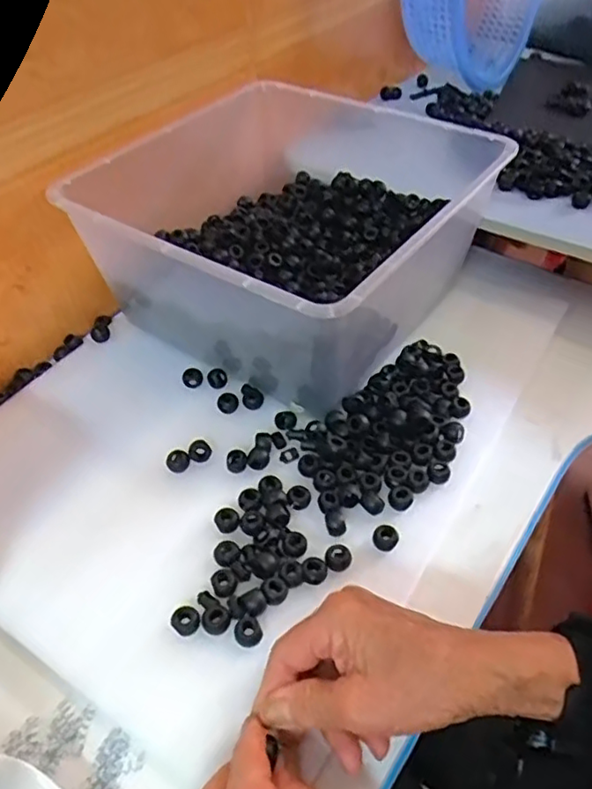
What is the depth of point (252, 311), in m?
0.503
